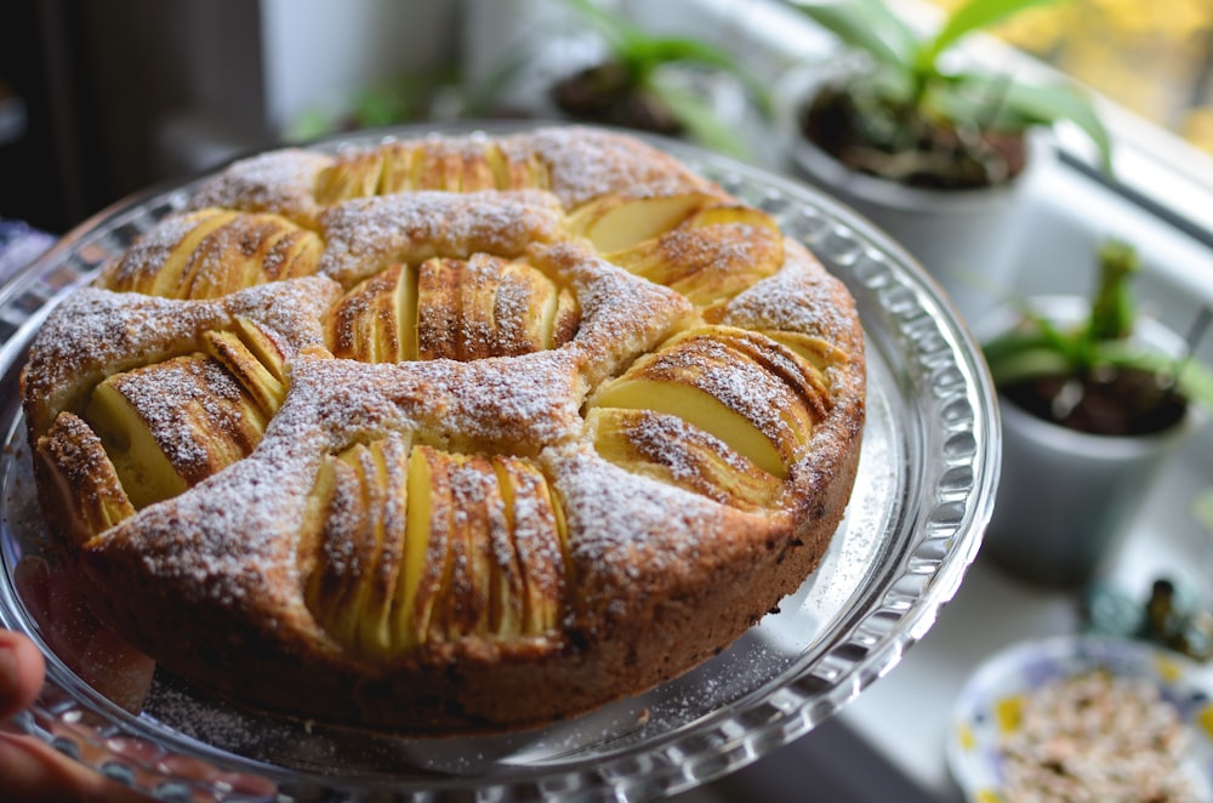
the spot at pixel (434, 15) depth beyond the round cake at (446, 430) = 588 mm
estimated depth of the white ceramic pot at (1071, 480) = 853 mm
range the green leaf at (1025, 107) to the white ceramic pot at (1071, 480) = 182 mm
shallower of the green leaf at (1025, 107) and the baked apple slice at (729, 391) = the baked apple slice
